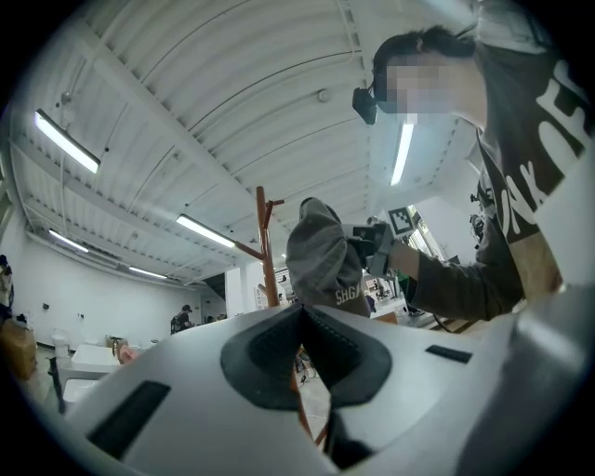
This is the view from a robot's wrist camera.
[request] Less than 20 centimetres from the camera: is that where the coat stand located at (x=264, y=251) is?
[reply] No.
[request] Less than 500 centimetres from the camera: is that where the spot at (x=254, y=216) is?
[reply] Yes.
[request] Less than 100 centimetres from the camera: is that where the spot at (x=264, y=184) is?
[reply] No.
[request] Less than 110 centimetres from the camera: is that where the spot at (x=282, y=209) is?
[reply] No.
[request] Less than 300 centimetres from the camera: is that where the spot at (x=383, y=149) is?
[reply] Yes.
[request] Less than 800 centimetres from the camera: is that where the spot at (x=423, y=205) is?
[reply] Yes.
